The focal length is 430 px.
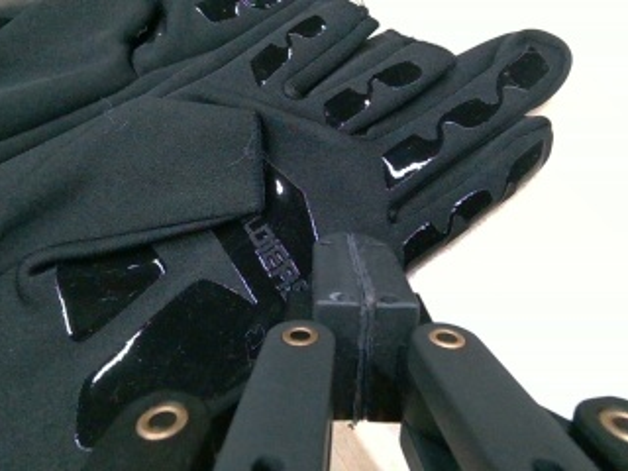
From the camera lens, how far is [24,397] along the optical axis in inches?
3.96

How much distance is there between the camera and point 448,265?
0.12 m

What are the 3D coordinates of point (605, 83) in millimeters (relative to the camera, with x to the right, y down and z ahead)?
(97, -50, 142)

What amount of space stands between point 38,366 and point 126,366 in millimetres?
23

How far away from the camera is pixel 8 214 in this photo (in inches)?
4.63

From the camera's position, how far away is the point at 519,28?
15.4cm

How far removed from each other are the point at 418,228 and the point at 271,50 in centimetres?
8.4

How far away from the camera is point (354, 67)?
144mm

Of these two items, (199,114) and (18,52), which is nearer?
(199,114)

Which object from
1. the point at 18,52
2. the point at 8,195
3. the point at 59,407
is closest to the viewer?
the point at 59,407

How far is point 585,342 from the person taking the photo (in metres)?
0.11

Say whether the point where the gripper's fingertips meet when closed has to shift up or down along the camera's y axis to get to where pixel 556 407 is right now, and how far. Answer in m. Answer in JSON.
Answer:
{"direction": "down", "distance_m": 0.035}

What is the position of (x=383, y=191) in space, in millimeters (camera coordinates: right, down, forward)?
(19, -12, 119)

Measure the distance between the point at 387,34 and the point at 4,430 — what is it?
0.531ft

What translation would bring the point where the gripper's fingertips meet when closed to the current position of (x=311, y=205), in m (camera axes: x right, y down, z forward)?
(-0.007, -0.015, 0.006)

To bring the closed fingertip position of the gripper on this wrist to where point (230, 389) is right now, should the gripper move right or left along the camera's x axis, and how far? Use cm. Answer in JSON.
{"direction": "left", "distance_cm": 2.6}

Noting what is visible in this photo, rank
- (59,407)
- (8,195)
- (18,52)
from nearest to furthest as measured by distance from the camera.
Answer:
1. (59,407)
2. (8,195)
3. (18,52)

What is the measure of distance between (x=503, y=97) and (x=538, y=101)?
0.01m

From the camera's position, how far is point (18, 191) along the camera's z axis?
121mm

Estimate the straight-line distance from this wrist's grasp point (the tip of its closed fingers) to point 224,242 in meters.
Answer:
0.03

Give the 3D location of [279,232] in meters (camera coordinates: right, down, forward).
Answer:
(-0.009, -0.001, 0.116)

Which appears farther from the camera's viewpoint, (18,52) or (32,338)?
(18,52)

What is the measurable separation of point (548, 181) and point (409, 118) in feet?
0.15

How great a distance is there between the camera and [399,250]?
11.1cm

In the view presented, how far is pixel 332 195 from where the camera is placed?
11.9 centimetres

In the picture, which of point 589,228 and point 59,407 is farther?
point 589,228

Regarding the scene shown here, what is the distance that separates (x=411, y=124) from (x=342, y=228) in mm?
42
